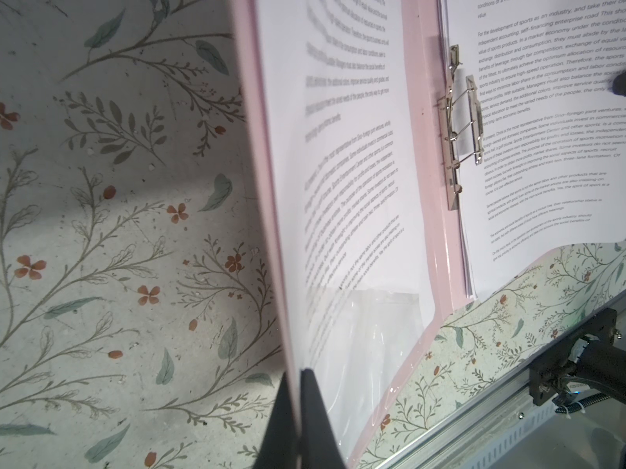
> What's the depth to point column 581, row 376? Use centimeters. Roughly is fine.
41 cm
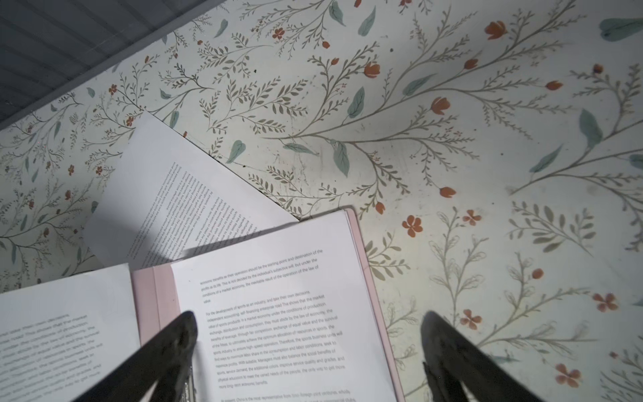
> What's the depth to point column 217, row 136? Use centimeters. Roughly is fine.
28 cm
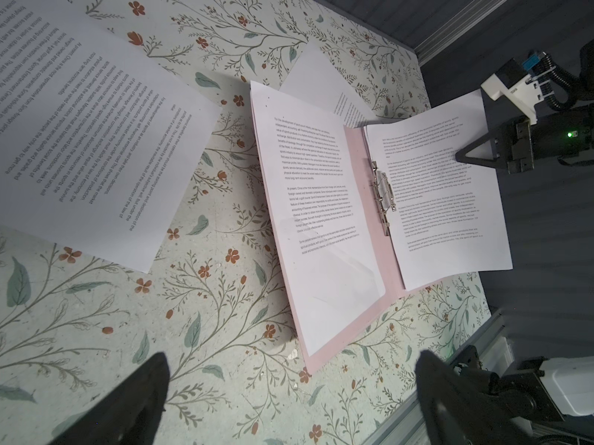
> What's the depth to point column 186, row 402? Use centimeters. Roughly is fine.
24 cm
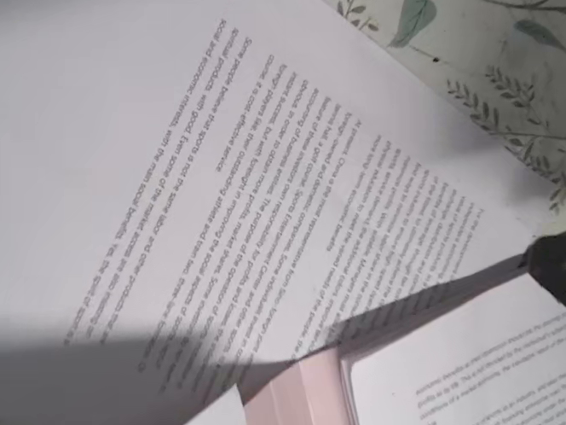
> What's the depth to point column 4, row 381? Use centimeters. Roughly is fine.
21 cm
